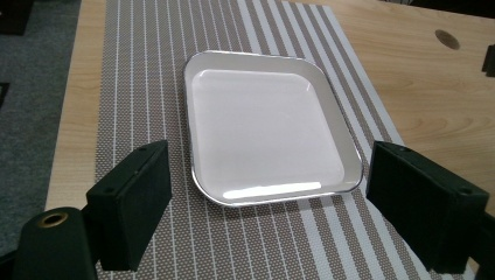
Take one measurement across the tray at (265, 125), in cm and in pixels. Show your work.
Real size ≈ 14.9 cm
Opposite edges: (189, 131), (343, 119)
Size in pixels = √((343 - 189)² + (131 - 119)²) = 154 px
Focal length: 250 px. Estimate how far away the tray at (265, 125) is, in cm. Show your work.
Distance = focal length × real size / size in pixels = 250 × 14.9 / 154 = 24.2 cm
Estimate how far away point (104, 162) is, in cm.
18.7
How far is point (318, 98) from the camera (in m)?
0.275
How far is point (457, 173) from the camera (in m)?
0.280
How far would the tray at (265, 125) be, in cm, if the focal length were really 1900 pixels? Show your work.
Distance = focal length × real size / size in pixels = 1900 × 14.9 / 154 = 183.8 cm
